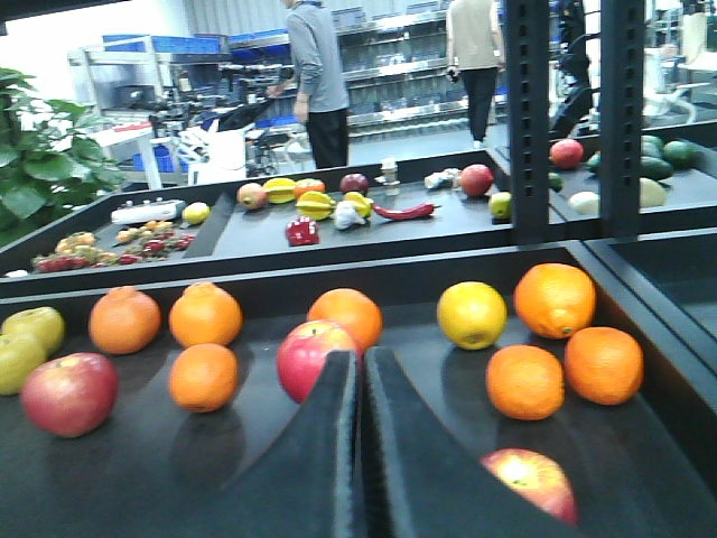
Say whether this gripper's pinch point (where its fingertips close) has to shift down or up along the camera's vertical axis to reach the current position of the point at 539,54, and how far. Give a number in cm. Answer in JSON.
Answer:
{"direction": "up", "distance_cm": 30.0}

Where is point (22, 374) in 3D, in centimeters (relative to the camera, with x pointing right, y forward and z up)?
(-44.4, 74.3, -16.3)

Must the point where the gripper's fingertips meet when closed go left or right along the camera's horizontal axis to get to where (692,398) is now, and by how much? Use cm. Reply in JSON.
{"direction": "right", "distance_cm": 28.3}

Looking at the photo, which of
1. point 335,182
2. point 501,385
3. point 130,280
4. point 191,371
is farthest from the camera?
point 335,182

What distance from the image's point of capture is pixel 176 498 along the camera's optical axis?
0.521m

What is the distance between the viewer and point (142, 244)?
4.200 ft

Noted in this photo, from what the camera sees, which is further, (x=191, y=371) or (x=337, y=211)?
(x=337, y=211)

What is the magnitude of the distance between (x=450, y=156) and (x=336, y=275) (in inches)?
32.71

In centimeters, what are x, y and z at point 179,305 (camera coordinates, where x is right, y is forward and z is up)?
(-24.6, 77.4, -7.4)

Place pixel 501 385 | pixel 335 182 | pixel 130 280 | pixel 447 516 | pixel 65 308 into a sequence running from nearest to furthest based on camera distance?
pixel 447 516
pixel 501 385
pixel 65 308
pixel 130 280
pixel 335 182

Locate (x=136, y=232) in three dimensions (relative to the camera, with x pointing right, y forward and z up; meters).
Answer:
(-0.565, 1.426, 0.051)

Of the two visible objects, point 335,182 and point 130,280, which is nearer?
point 130,280

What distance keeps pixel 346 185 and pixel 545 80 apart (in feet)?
2.506

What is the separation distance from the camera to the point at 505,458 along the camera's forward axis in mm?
410

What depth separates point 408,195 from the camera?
1469mm

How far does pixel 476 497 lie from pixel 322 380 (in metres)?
0.038

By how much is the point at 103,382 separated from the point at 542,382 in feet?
1.571

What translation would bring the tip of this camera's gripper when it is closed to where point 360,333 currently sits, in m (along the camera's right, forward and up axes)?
(0.004, 0.560, -0.070)

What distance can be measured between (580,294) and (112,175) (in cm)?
230.4

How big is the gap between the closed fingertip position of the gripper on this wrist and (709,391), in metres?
0.454

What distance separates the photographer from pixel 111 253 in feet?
4.116

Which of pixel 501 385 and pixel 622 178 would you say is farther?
pixel 622 178

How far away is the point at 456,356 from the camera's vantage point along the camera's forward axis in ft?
2.266

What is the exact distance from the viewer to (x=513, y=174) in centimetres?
81.5

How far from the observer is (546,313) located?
66.5 centimetres

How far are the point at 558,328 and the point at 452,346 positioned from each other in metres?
0.132

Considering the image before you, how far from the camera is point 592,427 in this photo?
534 millimetres
